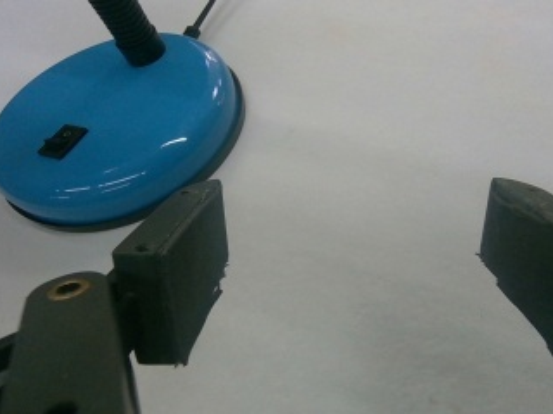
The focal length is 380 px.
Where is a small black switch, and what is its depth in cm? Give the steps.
Location: (63, 140)
Edges: (47, 156), (76, 126)
Apparent size = √((76 - 47)² + (156 - 126)²) = 42 px
Real size ≈ 2.0 cm
Depth = focal length × real size / apparent size = 380 × 2.0 / 42 = 18.1 cm
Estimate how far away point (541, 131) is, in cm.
19.1
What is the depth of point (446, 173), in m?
0.182
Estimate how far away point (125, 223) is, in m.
0.184
